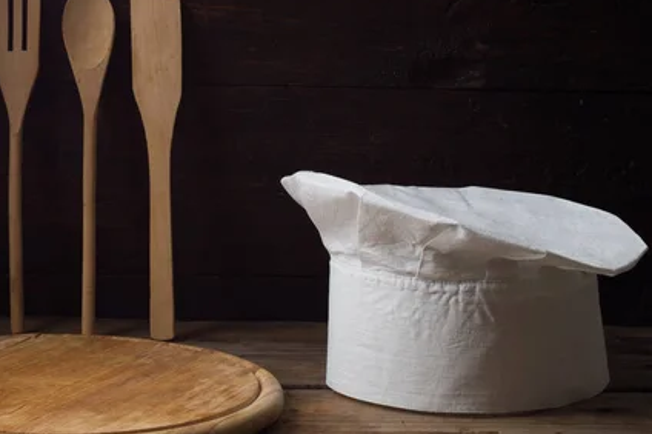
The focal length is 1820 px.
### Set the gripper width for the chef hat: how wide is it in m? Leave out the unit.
0.2

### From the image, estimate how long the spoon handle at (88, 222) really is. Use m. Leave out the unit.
0.2

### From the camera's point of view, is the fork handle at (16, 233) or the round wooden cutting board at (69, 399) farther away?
fork handle

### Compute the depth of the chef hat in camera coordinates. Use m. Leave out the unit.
1.3

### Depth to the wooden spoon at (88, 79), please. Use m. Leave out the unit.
1.6

